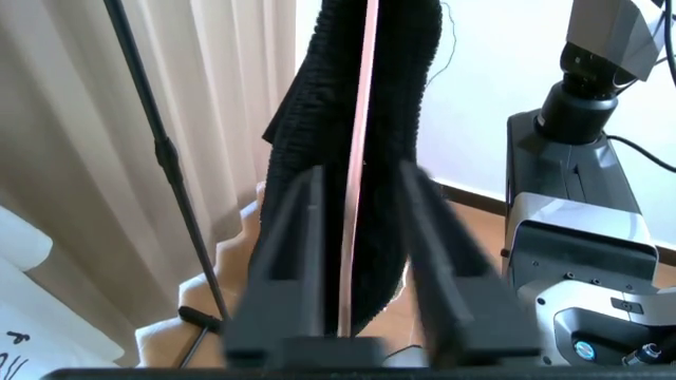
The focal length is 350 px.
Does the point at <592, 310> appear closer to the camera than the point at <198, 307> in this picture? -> yes
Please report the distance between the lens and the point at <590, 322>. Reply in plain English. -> Around 0.328 meters.
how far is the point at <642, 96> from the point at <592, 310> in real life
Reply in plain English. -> ~1.164 meters
